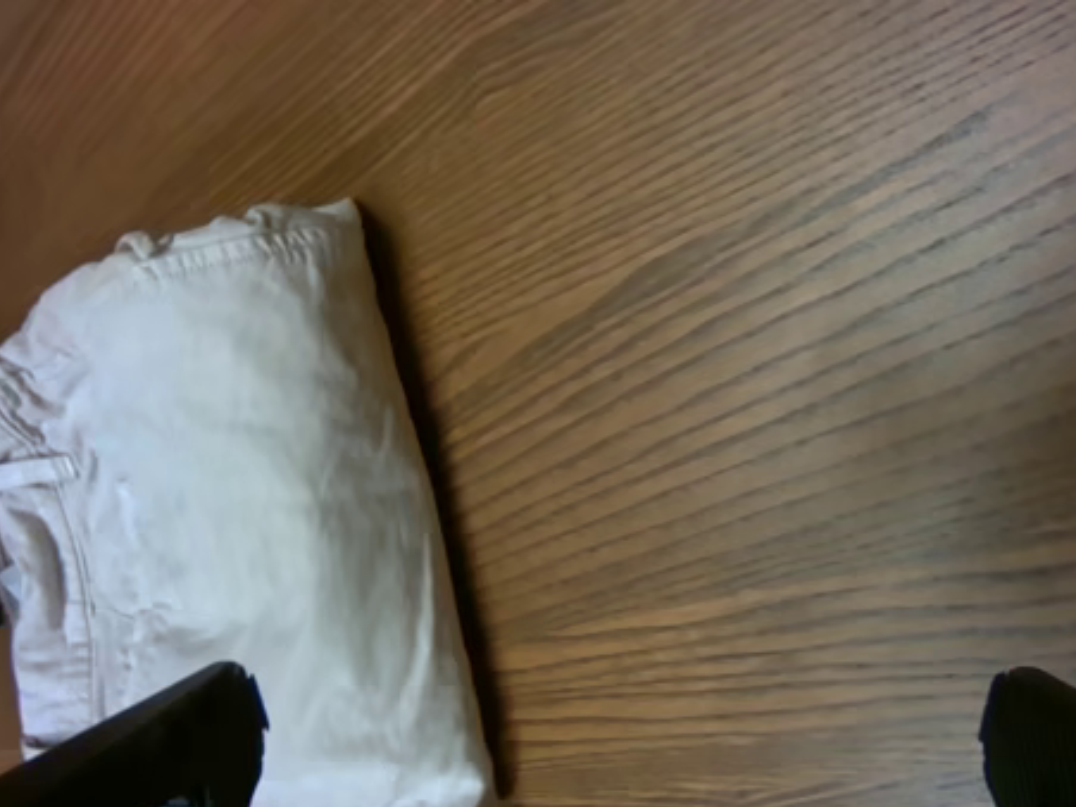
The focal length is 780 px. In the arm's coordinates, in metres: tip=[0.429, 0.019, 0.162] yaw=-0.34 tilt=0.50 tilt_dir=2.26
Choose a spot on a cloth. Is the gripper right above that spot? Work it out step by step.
Cloth: pixel (177, 436)
Spot straight below the gripper: (851, 449)
Gap right in the image ≈ -0.246 m
Gap up in the image ≈ -0.007 m
Image right, in the arm's axes = (cos(yaw), sin(yaw)) = (cos(-0.34), sin(-0.34)) = (0.943, -0.333)
Image up, in the arm's axes = (-sin(yaw), cos(yaw)) = (0.333, 0.943)
Move = gap right × image right + gap up × image up = -0.246 × (0.943, -0.333) + (-0.007) × (0.333, 0.943) = (-0.234, 0.075) m
Goal = tip + move = (0.429, 0.019) + (-0.234, 0.075) = (0.195, 0.094) m
Length of the move = √((-0.234)² + 0.075²) = 0.246 m
Lined up (within 0.02 m)? 0.246 ≥ 0.02, so no
